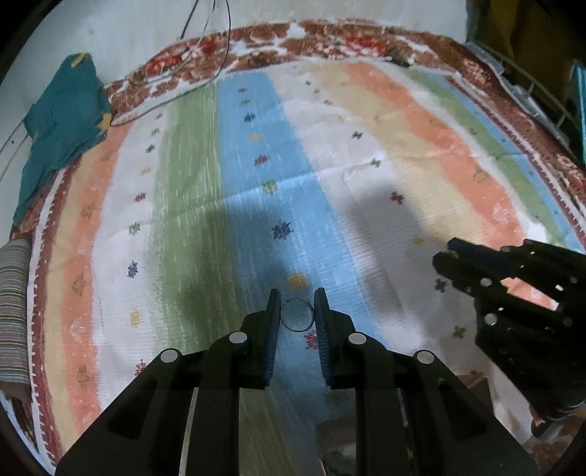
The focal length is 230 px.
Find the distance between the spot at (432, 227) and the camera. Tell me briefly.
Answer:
The depth is 23 centimetres.
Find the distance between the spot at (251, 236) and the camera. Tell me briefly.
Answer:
The depth is 24 centimetres.
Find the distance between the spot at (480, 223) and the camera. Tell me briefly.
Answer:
The depth is 24 centimetres.
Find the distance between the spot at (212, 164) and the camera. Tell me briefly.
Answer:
The depth is 29 centimetres.
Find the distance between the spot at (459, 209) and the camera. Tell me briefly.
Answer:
The depth is 24 centimetres.
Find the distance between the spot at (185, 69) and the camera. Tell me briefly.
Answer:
The depth is 47 centimetres.
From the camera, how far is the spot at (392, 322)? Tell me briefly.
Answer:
19 centimetres, roughly.
